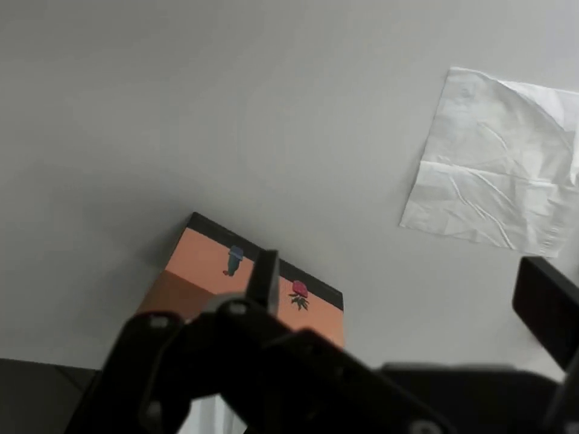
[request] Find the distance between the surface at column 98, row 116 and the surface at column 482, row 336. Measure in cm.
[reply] 60.0 cm
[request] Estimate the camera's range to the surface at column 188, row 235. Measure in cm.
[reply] 53.1 cm
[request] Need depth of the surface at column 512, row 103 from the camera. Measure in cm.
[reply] 46.9 cm
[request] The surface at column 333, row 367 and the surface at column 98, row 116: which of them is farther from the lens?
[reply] The surface at column 98, row 116
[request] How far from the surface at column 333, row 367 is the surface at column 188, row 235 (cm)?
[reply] 46.3 cm
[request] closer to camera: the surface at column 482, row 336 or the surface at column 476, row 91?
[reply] The surface at column 476, row 91
